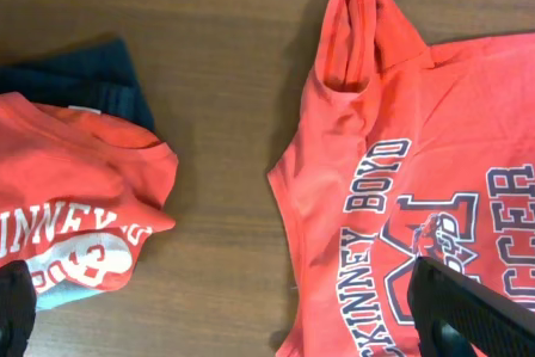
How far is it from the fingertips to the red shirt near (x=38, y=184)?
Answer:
32.2 cm
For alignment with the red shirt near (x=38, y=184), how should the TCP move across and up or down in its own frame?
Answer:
17.6 cm to the left, 12.4 cm down
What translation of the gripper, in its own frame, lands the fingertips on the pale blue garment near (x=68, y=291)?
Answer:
15.8 cm to the left, 23.4 cm down, 21.2 cm forward
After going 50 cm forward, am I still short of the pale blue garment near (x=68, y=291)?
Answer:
No
